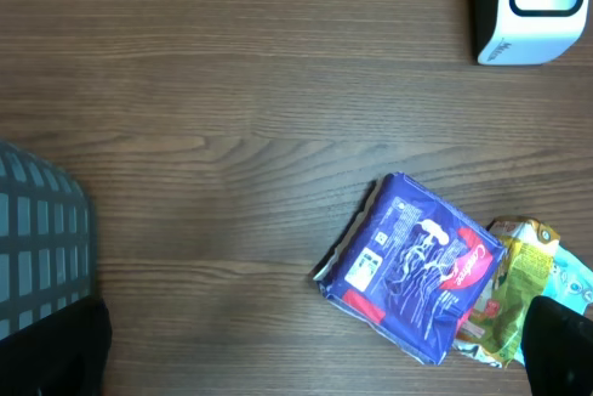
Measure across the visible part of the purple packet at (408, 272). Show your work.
Actual size ~ 12.6 cm
Edges: (373, 327), (452, 206)
Size in the image = sqrt((452 - 373)**2 + (327 - 206)**2) = 145 px
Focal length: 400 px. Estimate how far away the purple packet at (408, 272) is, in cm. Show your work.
Depth = focal length * actual size / size in the image = 400 * 12.6 / 145 = 34.8 cm
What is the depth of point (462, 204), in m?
0.411
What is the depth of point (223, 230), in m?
0.393
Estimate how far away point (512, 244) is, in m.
0.360
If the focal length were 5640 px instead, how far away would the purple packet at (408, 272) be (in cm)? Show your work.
Depth = focal length * actual size / size in the image = 5640 * 12.6 / 145 = 490.1 cm
